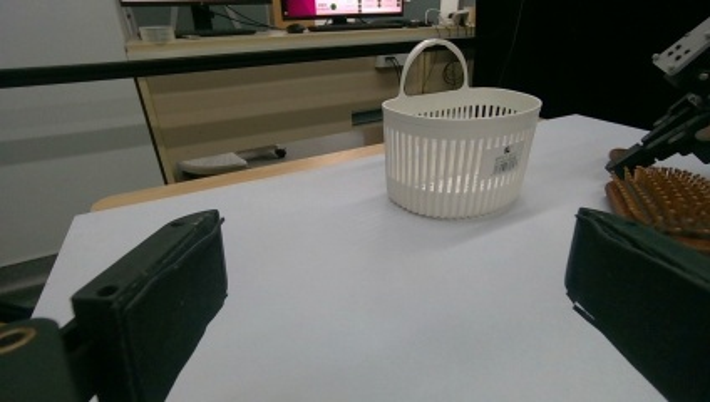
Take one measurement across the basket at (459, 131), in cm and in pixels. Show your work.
Real size ≈ 14.1 cm
Edge pixels: (383, 115), (528, 151)
Apparent size = √((528 - 383)² + (151 - 115)²) = 149 px
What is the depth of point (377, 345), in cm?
22.2
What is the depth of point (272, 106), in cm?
147.1
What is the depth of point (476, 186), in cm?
33.5
